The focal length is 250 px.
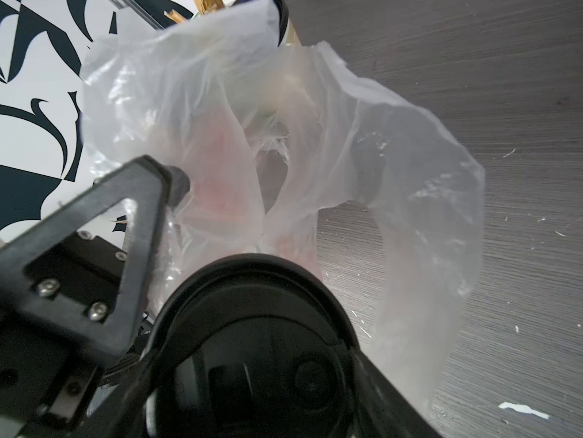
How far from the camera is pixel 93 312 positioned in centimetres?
9.7

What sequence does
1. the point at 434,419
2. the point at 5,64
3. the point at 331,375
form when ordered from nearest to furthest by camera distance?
the point at 331,375, the point at 434,419, the point at 5,64

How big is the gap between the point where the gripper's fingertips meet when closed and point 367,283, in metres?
0.29

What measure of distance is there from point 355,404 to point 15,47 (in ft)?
2.71

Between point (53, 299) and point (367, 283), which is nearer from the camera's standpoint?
point (53, 299)

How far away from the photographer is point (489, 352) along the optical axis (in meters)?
0.30

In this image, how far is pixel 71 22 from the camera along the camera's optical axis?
1.731 ft

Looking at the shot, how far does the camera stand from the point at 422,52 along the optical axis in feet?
1.20

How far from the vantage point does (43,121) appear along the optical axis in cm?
50.7

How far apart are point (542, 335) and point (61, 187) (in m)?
0.90

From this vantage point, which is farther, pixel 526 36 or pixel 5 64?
pixel 5 64

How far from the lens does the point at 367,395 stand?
0.270 feet

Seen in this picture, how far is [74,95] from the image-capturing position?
1.811 ft

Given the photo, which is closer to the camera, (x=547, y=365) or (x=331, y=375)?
(x=331, y=375)

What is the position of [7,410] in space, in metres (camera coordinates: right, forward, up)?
(-0.101, 0.072, -0.064)

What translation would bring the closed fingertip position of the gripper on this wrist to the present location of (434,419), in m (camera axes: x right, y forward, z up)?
(0.174, 0.214, -0.163)

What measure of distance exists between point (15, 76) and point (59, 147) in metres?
0.15

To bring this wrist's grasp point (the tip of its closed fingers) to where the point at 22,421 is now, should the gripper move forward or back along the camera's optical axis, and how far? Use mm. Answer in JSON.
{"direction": "back", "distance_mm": 19}

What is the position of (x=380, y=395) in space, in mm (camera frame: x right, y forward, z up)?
(26, 77, -49)

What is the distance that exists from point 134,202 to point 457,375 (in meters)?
0.37

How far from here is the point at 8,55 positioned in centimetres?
44.3

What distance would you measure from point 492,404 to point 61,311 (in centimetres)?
39.0

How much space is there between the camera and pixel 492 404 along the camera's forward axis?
0.29 meters

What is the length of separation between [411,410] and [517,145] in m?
0.34

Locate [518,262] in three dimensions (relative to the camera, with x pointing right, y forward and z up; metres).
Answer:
(0.235, 0.297, -0.042)

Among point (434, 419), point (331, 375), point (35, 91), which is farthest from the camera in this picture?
point (35, 91)

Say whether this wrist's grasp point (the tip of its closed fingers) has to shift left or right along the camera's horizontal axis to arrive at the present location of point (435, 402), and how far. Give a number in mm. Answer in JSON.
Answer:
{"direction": "right", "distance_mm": 176}
